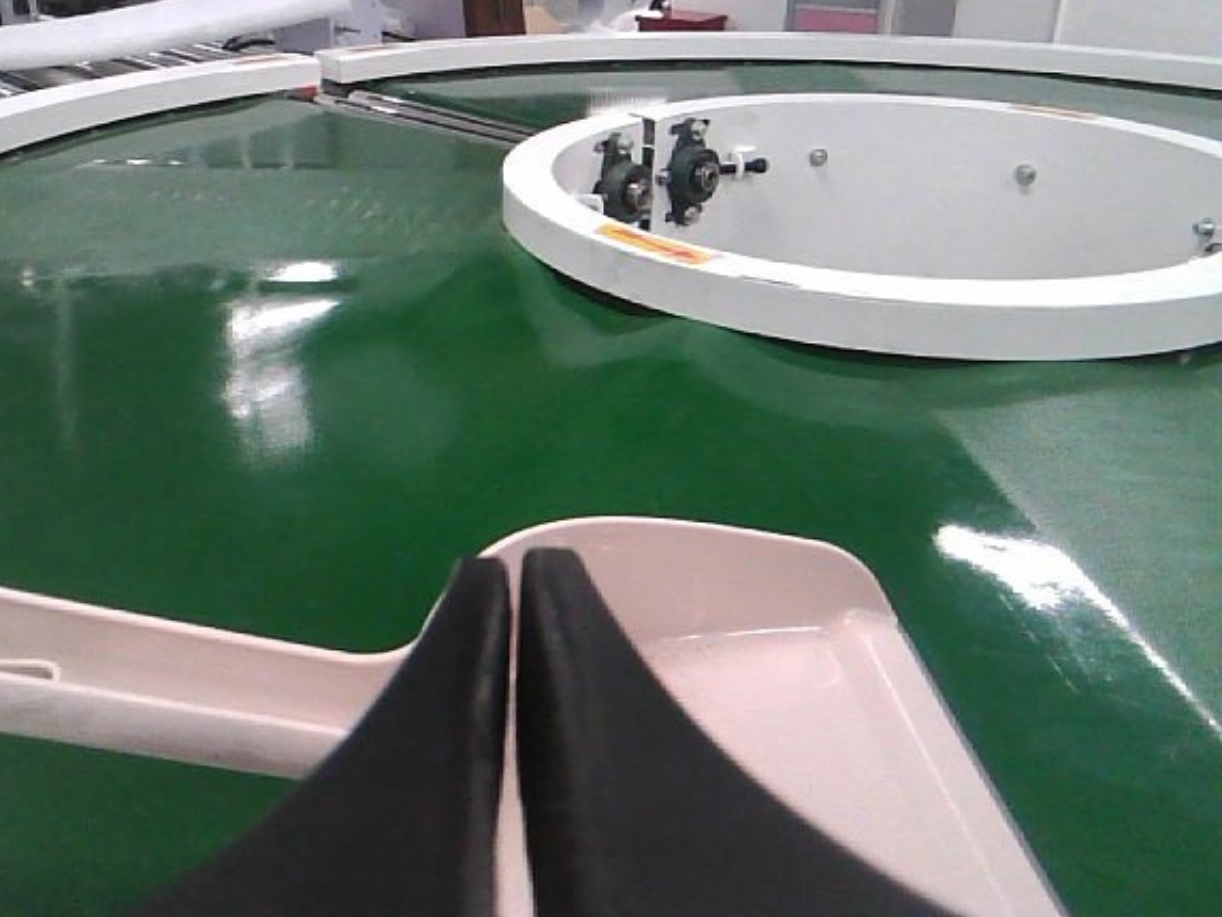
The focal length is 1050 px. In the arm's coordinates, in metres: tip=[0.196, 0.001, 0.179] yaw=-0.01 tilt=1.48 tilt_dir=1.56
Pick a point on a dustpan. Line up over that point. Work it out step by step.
Dustpan: at (775, 640)
Where the gripper would land: (514, 842)
Gap right in the picture ≈ 0.091 m
Gap up in the picture ≈ 0.182 m
Picture right, in the arm's axes = (cos(yaw), sin(yaw)) = (cos(-0.01), sin(-0.01)) = (1.000, -0.010)
Picture up, in the arm's axes = (-sin(yaw), cos(yaw)) = (0.010, 1.000)
Move = gap right × picture right + gap up × picture up = 0.091 × (1.000, -0.010) + 0.182 × (0.010, 1.000) = (0.093, 0.181) m
Goal = tip + move = (0.196, 0.001) + (0.093, 0.181) = (0.289, 0.182) m
Length of the move = √(0.093² + 0.181²) = 0.203 m
Lined up to begin with (within 0.02 m)? 0.203 ≥ 0.02, so no
